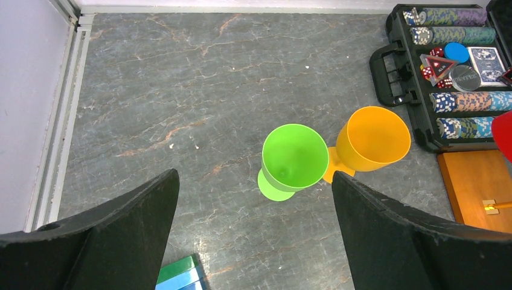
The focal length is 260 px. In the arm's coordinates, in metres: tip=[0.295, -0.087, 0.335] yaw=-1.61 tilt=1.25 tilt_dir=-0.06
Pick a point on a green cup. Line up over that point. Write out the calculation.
Green cup: at (296, 153)
Going straight down, the gripper lands at: (247, 223)
Error right in the image ≈ 0.070 m
Error up in the image ≈ 0.093 m
Image right, in the arm's axes = (cos(yaw), sin(yaw)) = (cos(-1.61), sin(-1.61)) = (-0.039, -0.999)
Image up, in the arm's axes = (-sin(yaw), cos(yaw)) = (0.999, -0.039)
Move = error right · image right + error up · image up = 0.070 · (-0.039, -0.999) + 0.093 · (0.999, -0.039) = (0.090, -0.074) m
Target = tip + move = (0.295, -0.087) + (0.090, -0.074) = (0.385, -0.161) m
Distance to move = √(0.090² + (-0.074)²) = 0.117 m
Already lined up (within 0.02 m)? 0.117 ≥ 0.02, so no
